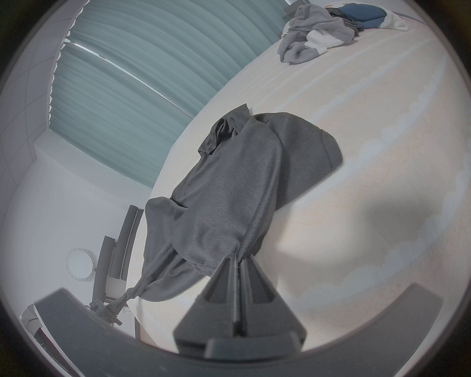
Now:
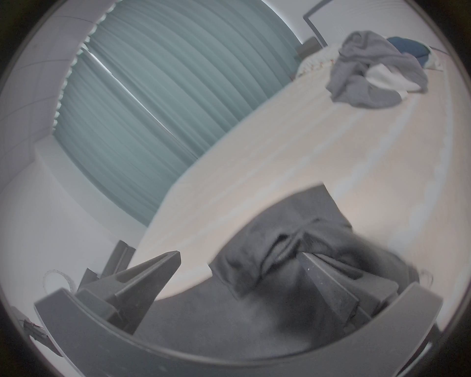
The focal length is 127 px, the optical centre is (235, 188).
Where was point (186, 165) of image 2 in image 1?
[183, 127]
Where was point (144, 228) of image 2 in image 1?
[150, 190]
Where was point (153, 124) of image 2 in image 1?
[149, 92]
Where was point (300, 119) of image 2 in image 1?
[259, 78]
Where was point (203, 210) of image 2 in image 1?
[196, 144]
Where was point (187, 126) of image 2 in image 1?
[181, 91]
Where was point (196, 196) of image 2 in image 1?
[192, 141]
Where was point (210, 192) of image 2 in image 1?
[201, 134]
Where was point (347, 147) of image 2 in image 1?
[267, 92]
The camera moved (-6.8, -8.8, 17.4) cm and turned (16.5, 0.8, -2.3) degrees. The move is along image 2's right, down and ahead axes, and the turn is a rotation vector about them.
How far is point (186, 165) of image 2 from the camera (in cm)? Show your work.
In image 1: (183, 127)
Lens distortion: too large to triangulate
Depth by eye ≈ 140.5 cm
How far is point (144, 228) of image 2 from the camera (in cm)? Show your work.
In image 1: (150, 190)
Lens distortion: too large to triangulate
Depth by eye ≈ 190.0 cm
